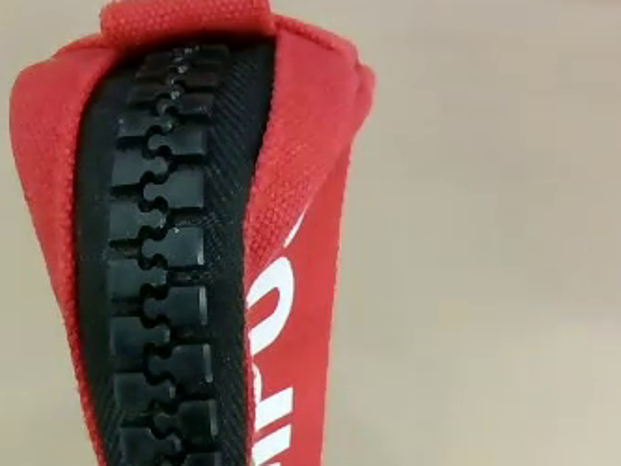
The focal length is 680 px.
Give me the range from the camera to pixel x=194, y=224. -> Its depth is about 0.079 m.
Out of pixel x=543, y=110 and the red pouch at x=181, y=301, which is closer in? -> That would be the red pouch at x=181, y=301.
Depth to pixel x=394, y=263, please. -> I'd estimate 0.419 m.
How far is pixel x=49, y=438 from where the picture was taken? -> Estimated at 0.397 m.
What's the depth of pixel x=554, y=0 in this frame? -> Approximately 0.419 m.
